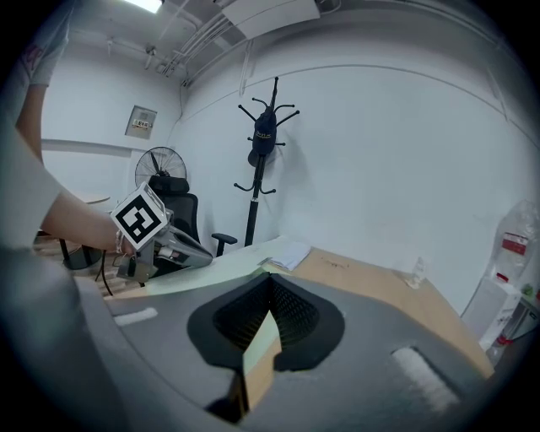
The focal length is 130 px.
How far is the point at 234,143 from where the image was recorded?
105.8cm

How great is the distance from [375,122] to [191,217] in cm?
148.5

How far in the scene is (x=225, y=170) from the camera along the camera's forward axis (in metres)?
1.120

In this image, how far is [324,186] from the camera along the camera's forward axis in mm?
708

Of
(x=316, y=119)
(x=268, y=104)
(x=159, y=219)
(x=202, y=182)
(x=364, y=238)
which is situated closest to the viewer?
(x=159, y=219)

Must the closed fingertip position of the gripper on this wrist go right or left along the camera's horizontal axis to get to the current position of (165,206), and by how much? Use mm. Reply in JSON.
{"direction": "left", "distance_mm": 825}

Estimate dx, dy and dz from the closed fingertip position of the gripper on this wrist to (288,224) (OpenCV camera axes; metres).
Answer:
(0.124, 0.028, 0.730)

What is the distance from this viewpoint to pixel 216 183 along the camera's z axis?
3.919 feet

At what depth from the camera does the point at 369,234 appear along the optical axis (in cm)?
59.1

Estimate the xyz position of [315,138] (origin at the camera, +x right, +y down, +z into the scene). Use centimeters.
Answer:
(28.1, -46.6, 71.3)

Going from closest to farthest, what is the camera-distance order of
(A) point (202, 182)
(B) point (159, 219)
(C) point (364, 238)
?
1. (B) point (159, 219)
2. (C) point (364, 238)
3. (A) point (202, 182)

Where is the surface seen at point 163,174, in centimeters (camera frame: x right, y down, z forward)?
(-136.7, -49.1, 130.9)

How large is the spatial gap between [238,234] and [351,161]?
0.980 meters

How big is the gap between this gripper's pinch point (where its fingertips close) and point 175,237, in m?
0.191

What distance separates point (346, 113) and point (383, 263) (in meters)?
0.913

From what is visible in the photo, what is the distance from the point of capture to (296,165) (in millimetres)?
787

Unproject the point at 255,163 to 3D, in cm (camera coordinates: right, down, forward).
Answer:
(-10.8, -35.0, 86.5)

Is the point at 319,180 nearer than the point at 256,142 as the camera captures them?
No

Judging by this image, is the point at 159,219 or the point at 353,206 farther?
the point at 353,206

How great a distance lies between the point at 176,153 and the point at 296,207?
1.590m

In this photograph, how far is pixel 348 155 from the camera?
2.046 ft

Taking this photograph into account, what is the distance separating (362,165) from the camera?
0.592 metres

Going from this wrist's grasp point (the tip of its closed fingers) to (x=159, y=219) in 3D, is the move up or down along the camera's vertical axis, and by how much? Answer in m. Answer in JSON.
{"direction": "up", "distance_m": 0.043}

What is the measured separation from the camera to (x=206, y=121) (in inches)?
51.31

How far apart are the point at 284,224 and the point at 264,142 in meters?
0.525

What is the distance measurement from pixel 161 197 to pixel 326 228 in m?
1.225

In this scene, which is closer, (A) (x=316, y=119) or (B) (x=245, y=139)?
(A) (x=316, y=119)
